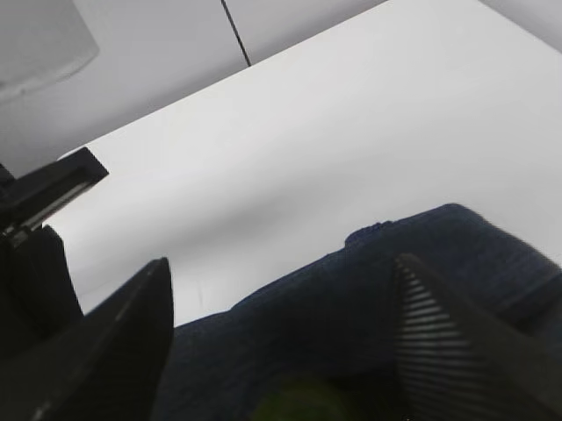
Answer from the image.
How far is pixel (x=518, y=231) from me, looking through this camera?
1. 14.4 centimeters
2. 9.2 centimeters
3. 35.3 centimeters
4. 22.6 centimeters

3

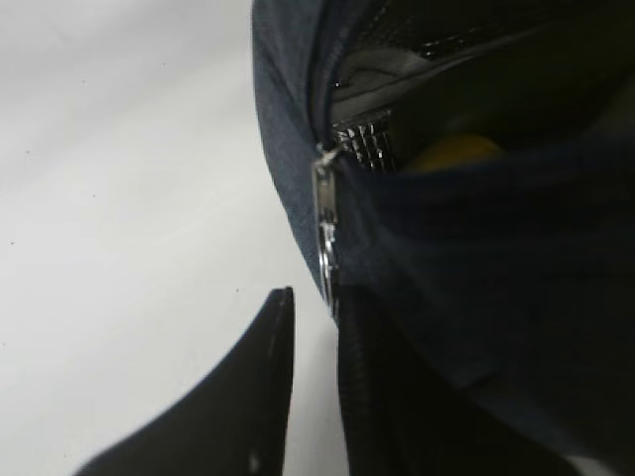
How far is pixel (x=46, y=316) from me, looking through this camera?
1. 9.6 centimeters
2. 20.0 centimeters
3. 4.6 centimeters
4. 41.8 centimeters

2

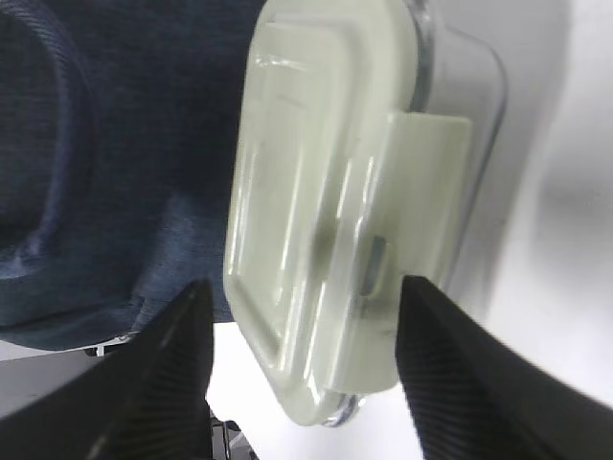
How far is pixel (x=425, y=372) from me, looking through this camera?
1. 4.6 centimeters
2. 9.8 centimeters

2

